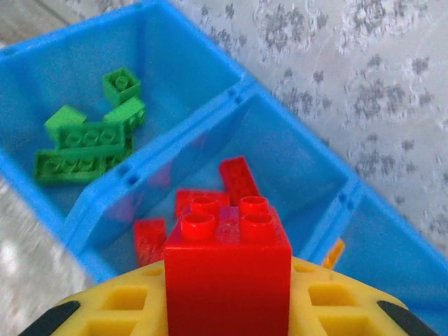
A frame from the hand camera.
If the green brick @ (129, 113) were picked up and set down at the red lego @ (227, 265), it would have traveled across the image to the right.
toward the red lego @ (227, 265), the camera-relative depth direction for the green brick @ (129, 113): closer
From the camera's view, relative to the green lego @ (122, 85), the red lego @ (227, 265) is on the right.
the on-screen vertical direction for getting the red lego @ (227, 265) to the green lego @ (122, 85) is up
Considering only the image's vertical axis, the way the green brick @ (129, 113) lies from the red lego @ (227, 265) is up.
